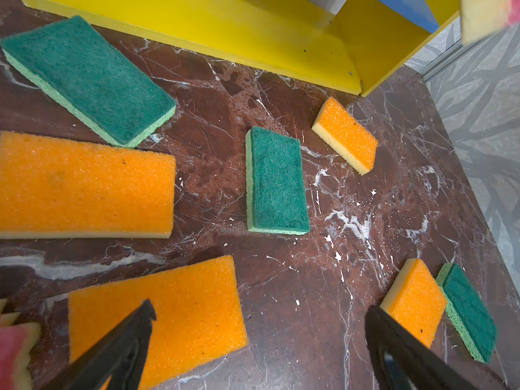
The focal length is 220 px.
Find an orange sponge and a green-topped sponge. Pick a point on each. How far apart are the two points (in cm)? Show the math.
Orange sponge: pixel (163, 314), depth ≈ 16.2 cm
Green-topped sponge: pixel (89, 77), depth ≈ 19.7 cm
Difference across the image ≈ 19.9 cm
Depth difference = 19.7 − 16.2 = 3.5 cm
Straight-line distance = √(difference across the image² + depth difference²) = √(19.9² + 3.5²) = 20.2 cm
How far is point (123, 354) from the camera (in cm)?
7.6
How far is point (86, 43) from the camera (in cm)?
20.5
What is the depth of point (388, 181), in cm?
39.5
